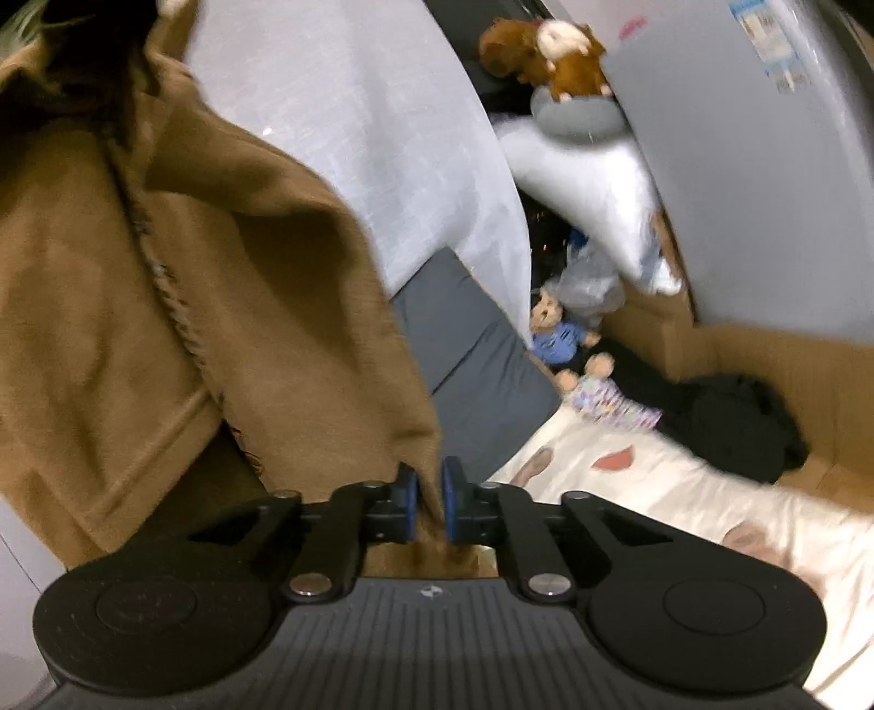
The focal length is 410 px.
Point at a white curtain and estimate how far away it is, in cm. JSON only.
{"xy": [382, 136], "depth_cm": 79.3}
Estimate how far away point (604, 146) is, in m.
0.678
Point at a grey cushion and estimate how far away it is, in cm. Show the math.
Location: (481, 376)
Opposite edges: (402, 289), (521, 446)
Size in the image = √((521 - 402)² + (446 - 289)²) = 197 px
Physical size ≈ 42.2 cm
Distance from the camera = focal length × physical size / size in the image = 410 × 42.2 / 197 = 87.8 cm
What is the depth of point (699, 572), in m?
0.052
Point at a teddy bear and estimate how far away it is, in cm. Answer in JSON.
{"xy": [562, 333], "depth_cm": 95.8}
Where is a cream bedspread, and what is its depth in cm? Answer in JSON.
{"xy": [682, 491], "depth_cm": 58.5}
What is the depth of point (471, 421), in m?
0.813
